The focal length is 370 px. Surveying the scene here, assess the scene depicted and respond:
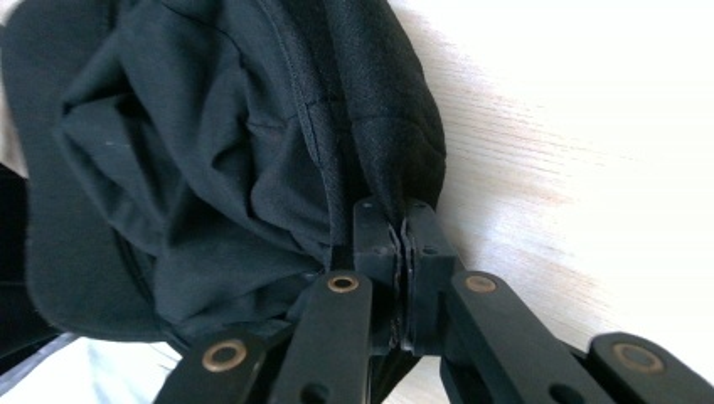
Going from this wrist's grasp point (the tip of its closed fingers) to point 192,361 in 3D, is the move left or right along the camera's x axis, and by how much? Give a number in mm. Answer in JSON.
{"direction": "left", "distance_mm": 33}

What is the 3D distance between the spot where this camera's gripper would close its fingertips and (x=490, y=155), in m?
0.063

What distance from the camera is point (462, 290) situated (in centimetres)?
7.0

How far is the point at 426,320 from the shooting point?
3.20 inches

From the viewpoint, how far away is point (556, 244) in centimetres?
14.1

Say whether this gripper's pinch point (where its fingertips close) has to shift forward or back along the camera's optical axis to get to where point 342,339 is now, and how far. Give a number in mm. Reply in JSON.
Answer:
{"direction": "back", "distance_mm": 55}

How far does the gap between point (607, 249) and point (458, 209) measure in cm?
5.6

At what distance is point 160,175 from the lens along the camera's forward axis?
0.188 meters

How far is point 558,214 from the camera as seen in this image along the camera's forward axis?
0.456 ft

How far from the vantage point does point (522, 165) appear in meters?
0.143

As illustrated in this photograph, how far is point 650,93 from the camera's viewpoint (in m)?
0.119

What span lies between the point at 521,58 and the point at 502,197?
0.176ft

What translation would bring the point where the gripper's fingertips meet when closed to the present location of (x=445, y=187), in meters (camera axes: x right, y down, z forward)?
(0.030, -0.013, 0.048)

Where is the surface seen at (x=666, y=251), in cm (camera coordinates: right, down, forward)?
(10.6, 1.7, 12.4)

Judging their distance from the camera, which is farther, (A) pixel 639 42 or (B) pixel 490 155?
(B) pixel 490 155

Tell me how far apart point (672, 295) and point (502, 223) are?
0.195 feet

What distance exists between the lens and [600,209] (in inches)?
5.19

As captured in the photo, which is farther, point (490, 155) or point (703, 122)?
point (490, 155)

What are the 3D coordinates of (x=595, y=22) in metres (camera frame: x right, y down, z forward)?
(0.081, -0.061, 0.123)

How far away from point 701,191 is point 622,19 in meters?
0.061

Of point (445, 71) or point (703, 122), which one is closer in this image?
point (703, 122)

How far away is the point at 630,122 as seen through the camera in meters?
0.123

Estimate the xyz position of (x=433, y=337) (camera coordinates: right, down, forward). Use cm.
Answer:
(1.7, 3.1, 8.2)
